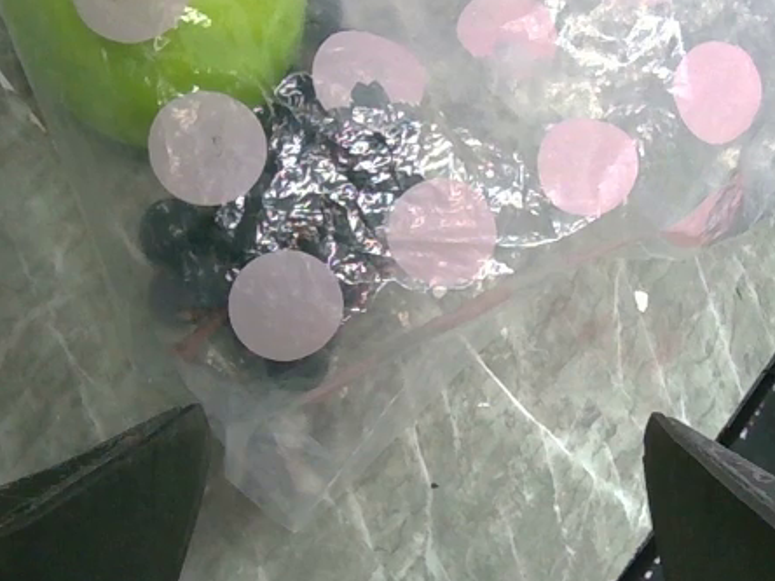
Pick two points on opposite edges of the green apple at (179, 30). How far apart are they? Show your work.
Actual span ~ 7.1 cm
Edge pixels: (11, 30), (301, 30)
Apparent span = 301 - 11 = 290 px
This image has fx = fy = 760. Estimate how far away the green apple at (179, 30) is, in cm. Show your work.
Distance from the camera = focal length * actual span / apparent span = 760 * 7.1 / 290 = 18.6 cm
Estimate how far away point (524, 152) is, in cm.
18.4
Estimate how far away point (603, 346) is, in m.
0.32
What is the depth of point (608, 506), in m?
0.30
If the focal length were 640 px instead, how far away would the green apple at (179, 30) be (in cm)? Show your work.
Distance from the camera = focal length * actual span / apparent span = 640 * 7.1 / 290 = 15.7 cm
